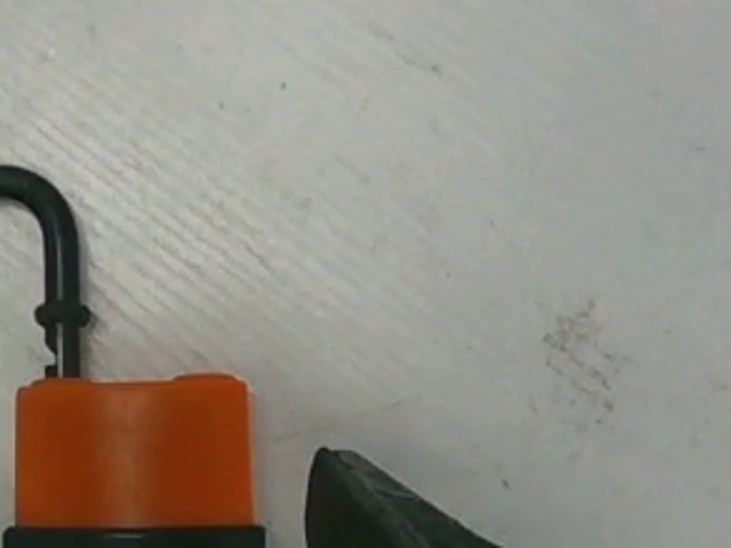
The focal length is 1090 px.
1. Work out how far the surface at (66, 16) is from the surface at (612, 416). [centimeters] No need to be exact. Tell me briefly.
Between the surface at (66, 16) and the surface at (612, 416), the distance is 13 centimeters.
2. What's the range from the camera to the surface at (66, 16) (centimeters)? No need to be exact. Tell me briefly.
The surface at (66, 16) sits 21 centimeters from the camera.
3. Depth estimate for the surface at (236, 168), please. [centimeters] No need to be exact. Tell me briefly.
Measured from the camera, the surface at (236, 168) is 21 centimeters away.
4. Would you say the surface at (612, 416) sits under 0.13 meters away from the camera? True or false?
False
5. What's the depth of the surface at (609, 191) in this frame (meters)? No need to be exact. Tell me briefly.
Seen from the camera, the surface at (609, 191) lies at a depth of 0.22 meters.
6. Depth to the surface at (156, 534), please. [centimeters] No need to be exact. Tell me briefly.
In camera coordinates, the surface at (156, 534) has a depth of 18 centimeters.
